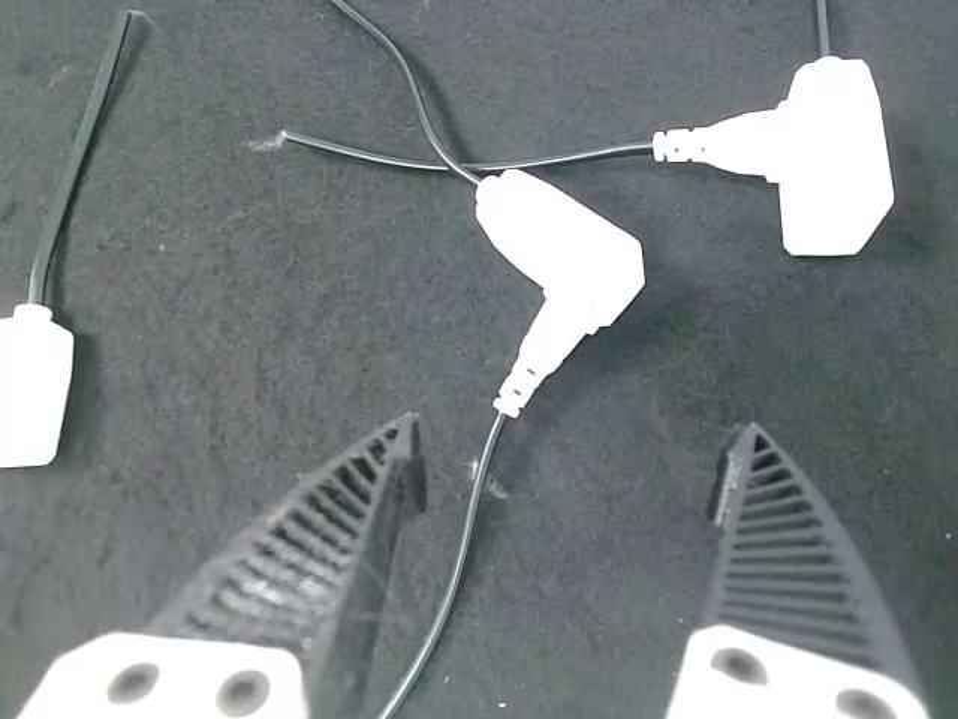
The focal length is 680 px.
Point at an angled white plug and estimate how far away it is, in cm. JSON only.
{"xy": [819, 146], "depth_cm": 18.1}
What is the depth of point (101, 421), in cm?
23.8
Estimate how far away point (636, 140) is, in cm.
22.5
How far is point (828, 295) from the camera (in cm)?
19.9
